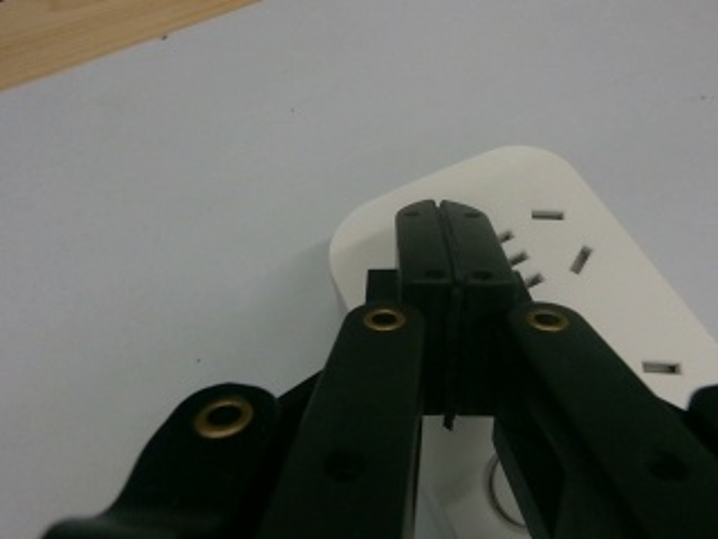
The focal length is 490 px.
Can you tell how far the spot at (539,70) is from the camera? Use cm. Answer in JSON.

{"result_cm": 17.9}

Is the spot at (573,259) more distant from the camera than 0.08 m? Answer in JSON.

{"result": true}

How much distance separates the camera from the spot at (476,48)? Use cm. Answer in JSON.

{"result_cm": 18.8}

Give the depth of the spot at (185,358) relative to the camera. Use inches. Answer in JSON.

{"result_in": 5.6}

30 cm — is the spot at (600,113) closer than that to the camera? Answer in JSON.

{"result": true}

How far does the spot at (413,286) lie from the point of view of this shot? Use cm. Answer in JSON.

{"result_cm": 8.0}

